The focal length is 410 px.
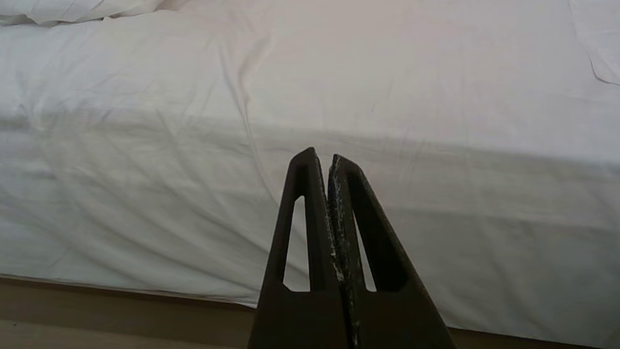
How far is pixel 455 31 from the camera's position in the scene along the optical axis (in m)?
0.424

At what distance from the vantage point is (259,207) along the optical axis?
37.2cm

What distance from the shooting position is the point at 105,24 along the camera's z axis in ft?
1.411

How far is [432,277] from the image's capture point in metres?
0.396

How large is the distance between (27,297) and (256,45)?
78.7cm

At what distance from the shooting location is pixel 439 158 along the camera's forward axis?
1.092 feet

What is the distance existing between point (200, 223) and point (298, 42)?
203 millimetres

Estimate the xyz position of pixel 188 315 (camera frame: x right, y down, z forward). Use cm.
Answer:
(-23.7, 27.5, 78.6)

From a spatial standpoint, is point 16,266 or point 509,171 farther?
point 16,266

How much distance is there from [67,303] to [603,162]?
91.6cm

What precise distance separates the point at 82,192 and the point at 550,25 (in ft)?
1.641

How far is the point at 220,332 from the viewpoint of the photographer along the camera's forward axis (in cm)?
76.1

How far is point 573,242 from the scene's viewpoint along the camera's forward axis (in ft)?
1.150

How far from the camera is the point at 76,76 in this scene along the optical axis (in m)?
0.379

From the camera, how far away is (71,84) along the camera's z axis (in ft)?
1.230

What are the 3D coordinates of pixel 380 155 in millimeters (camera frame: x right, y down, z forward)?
(58, -15, 338)

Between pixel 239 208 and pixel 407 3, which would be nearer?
pixel 239 208

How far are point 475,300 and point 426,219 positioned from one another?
11.6cm

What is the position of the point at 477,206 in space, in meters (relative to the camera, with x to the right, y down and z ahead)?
(0.141, 0.027, 0.348)

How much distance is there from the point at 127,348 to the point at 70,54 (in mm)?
582
